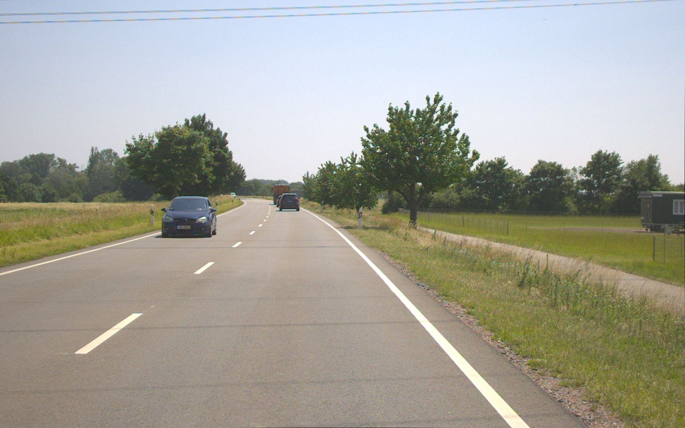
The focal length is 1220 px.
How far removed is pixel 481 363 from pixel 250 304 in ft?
20.9

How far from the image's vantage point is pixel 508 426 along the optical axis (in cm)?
813

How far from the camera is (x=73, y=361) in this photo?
11081 millimetres

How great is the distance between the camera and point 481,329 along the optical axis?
47.1ft

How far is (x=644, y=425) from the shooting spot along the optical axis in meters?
8.34

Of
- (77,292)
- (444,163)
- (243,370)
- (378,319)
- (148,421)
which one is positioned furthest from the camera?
(444,163)

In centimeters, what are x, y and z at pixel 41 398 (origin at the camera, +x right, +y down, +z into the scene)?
(-223, 140, 912)

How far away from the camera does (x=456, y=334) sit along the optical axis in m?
13.4

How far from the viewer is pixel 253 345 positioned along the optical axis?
12341 mm

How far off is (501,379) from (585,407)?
1.27 meters

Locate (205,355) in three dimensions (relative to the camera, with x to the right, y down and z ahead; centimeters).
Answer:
(-128, 137, 1158)

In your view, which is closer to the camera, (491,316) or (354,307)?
(491,316)

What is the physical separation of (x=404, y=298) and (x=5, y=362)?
805cm

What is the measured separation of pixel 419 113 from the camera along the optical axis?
193 ft

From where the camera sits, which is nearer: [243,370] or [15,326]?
[243,370]

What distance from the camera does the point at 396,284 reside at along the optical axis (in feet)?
68.0

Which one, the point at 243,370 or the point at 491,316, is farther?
the point at 491,316

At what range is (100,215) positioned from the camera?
162ft

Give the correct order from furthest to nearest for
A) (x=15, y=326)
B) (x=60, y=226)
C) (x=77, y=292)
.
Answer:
(x=60, y=226) → (x=77, y=292) → (x=15, y=326)

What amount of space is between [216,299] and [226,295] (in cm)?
73

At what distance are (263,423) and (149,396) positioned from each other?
4.78 feet

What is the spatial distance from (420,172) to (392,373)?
1847 inches

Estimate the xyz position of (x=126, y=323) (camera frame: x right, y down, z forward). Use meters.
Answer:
(-2.49, 1.33, 14.29)
